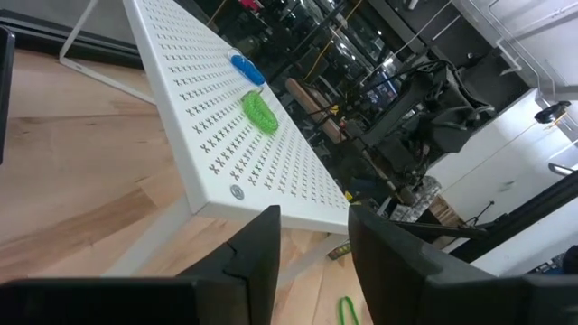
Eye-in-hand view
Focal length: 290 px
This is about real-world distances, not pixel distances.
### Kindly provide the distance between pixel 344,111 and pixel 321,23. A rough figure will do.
Just about 182 cm.

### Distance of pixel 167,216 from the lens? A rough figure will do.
Roughly 15 cm.

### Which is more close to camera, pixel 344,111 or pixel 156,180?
Should be pixel 156,180.

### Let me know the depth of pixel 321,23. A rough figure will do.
I'd say 378 cm.

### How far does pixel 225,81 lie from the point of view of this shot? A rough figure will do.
Looks like 29 cm.

